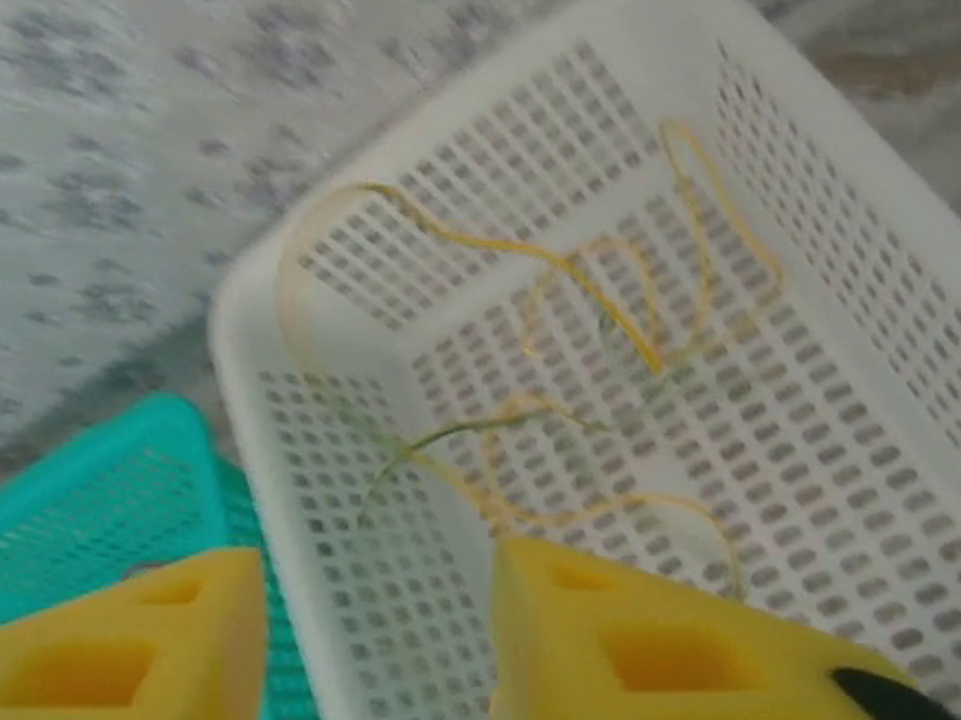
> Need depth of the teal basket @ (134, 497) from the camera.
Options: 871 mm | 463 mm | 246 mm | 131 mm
463 mm
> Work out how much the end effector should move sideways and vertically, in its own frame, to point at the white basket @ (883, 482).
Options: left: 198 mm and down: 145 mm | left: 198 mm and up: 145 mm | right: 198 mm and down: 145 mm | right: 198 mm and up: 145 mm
right: 198 mm and down: 145 mm
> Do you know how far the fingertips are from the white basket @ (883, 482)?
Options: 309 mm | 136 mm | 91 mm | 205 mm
309 mm
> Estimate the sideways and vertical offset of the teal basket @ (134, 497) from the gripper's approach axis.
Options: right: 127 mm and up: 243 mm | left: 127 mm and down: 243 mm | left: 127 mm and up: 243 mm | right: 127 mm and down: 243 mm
left: 127 mm and down: 243 mm
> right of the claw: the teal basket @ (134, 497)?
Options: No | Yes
No
